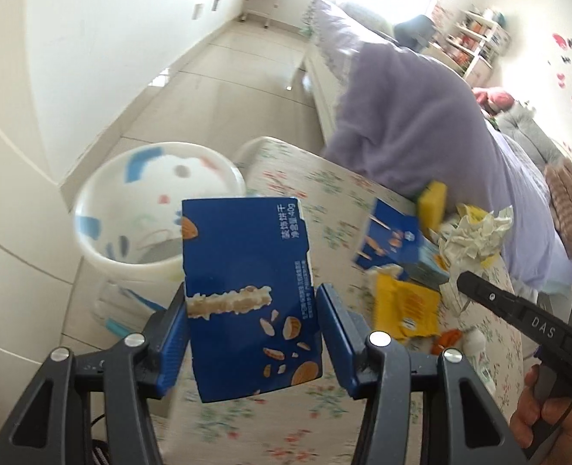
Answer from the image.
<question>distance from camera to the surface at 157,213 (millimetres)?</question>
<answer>356 millimetres</answer>
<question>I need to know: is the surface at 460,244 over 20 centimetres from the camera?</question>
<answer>yes</answer>
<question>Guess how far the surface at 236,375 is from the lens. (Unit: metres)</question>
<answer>0.095 metres</answer>
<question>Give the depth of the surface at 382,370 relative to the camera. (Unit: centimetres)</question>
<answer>6.6 centimetres</answer>
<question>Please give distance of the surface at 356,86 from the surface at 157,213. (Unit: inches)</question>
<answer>14.1 inches</answer>
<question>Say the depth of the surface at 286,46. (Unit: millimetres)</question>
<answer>1841 millimetres</answer>
